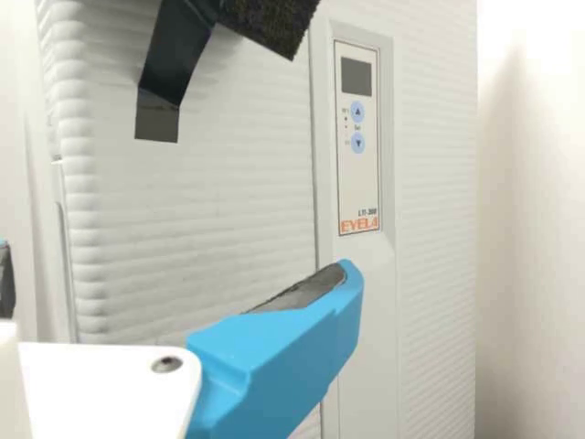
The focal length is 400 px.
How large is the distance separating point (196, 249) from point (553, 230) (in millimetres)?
282

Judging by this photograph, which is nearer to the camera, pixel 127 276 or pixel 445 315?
pixel 127 276

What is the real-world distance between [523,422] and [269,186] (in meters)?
0.321

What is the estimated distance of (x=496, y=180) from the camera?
1.133ft

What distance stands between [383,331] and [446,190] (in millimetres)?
108

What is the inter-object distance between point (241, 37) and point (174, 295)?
0.387ft

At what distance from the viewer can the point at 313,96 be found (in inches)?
8.13

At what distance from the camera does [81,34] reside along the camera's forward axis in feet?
0.476

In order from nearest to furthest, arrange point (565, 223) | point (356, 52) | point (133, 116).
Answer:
point (133, 116) → point (356, 52) → point (565, 223)

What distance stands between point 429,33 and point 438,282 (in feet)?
0.548

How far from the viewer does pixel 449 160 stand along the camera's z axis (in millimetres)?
281

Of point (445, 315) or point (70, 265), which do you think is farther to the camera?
point (445, 315)

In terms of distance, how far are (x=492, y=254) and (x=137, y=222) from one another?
30.7cm

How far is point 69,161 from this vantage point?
0.150m

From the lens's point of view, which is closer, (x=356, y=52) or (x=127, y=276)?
(x=127, y=276)

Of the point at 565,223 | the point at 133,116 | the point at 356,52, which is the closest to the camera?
the point at 133,116

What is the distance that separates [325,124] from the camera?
21.3 centimetres

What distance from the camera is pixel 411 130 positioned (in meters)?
0.255

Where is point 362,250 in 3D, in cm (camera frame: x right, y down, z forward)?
(4.0, 1.8, 23.8)

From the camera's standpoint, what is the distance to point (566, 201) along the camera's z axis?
30.7cm

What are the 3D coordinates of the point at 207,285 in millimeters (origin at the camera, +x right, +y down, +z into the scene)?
(-40, 30, 181)

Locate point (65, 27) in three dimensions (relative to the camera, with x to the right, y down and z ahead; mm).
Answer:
(-82, -69, 144)

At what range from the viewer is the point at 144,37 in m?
0.156
